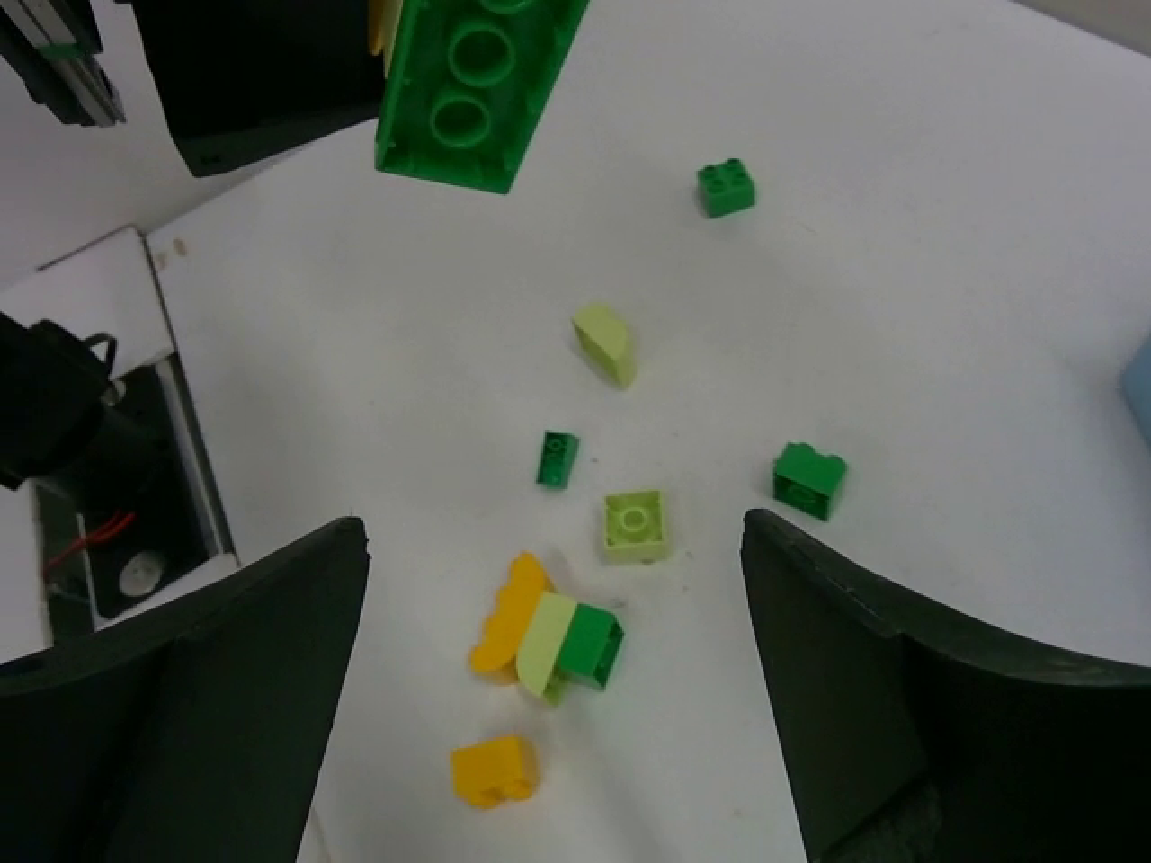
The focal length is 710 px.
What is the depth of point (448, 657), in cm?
37.4
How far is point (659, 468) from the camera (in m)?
0.404
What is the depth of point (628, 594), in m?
0.370
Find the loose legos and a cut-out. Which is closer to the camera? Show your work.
Loose legos: at (633, 525), depth ≈ 37.4 cm
Cut-out: at (108, 529), depth ≈ 46.3 cm
Compare the depths: 37.4 < 46.3
Closer to the camera: loose legos
